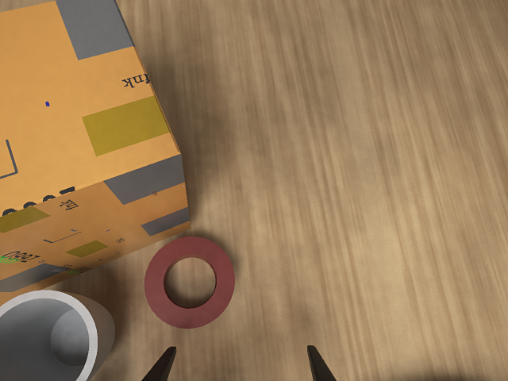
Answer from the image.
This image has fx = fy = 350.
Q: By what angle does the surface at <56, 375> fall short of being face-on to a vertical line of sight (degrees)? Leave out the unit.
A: 82
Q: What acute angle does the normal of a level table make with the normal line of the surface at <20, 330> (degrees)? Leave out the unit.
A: 85
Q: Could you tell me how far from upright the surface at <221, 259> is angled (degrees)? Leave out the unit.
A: 90
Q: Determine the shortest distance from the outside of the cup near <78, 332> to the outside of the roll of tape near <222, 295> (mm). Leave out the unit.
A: 21
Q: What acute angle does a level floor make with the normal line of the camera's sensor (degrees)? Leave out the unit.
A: 71
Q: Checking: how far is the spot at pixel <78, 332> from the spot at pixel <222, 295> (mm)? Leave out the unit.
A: 89
